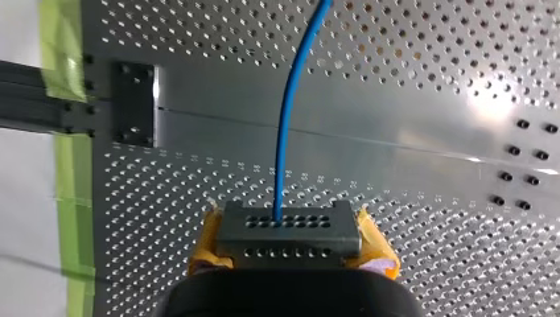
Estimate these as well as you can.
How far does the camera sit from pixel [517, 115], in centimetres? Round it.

44 centimetres

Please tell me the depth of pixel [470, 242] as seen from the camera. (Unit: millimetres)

485 millimetres

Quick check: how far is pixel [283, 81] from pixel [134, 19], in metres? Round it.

0.18 metres

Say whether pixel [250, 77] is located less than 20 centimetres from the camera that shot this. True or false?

False

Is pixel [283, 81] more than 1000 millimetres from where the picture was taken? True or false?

False

